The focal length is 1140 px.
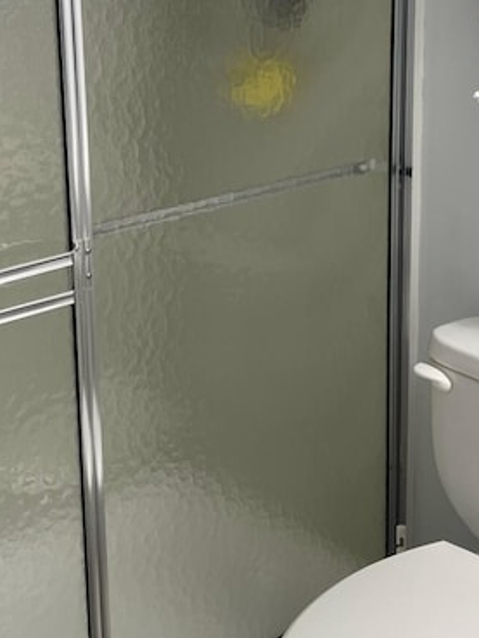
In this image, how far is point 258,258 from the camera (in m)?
1.98

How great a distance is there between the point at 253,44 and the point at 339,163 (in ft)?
1.01

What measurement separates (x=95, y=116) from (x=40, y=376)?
1.28 ft

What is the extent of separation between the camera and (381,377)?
7.47 feet

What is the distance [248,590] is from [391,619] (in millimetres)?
490

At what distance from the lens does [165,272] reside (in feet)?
6.03

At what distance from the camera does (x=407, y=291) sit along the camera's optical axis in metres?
2.23

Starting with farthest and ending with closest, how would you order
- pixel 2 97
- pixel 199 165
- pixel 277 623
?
pixel 277 623 > pixel 199 165 > pixel 2 97

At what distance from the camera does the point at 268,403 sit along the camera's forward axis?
2.09 metres

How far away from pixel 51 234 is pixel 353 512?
3.22 ft

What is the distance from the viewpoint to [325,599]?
1.83 m

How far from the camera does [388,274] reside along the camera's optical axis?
2205 mm

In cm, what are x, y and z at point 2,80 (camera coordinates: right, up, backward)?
(-32, 32, -154)

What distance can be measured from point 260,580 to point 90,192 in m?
0.88

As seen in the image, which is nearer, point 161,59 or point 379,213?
point 161,59

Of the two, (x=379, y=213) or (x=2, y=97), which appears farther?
(x=379, y=213)

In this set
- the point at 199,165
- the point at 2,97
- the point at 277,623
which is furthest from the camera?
the point at 277,623

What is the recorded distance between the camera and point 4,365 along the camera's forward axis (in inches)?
65.8

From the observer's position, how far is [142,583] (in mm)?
1989

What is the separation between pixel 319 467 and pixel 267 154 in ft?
2.11

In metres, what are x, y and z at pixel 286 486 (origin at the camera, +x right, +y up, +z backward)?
(0.09, -0.31, -2.18)

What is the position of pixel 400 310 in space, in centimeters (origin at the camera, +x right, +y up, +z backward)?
(32, 2, -224)
